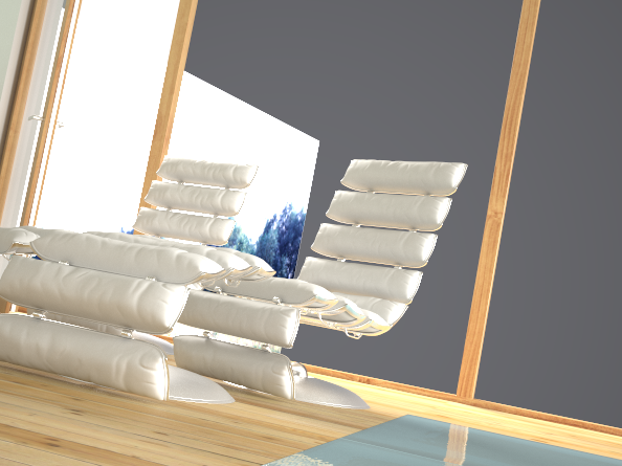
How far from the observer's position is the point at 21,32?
5399 mm

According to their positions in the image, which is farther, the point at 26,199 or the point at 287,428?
the point at 26,199

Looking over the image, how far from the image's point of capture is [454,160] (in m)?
4.74

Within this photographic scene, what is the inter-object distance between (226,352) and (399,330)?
1.77 m

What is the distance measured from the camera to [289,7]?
5.08 m

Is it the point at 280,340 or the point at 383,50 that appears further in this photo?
the point at 383,50

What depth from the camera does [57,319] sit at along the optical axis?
154 inches

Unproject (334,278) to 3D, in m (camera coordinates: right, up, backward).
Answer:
(0.09, -0.17, -3.60)

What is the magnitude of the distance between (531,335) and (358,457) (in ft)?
8.74

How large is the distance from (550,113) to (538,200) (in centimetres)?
44

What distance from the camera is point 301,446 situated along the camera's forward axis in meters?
2.04

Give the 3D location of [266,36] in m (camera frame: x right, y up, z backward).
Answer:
(-0.25, 1.08, -5.09)

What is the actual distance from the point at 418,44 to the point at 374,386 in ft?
5.84

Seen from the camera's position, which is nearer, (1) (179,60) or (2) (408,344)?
(2) (408,344)

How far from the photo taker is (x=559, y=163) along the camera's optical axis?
4602 millimetres

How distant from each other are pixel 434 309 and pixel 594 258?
80 cm

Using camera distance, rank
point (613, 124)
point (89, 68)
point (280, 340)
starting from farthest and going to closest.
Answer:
1. point (89, 68)
2. point (613, 124)
3. point (280, 340)

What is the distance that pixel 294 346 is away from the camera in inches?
190

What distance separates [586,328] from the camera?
14.7 feet

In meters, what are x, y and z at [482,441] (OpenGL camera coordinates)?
(0.53, -0.65, -2.90)

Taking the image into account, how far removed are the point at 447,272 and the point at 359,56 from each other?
1.24 meters

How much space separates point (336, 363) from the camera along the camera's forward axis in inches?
187

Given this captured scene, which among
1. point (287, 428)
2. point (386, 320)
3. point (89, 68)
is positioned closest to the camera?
point (287, 428)
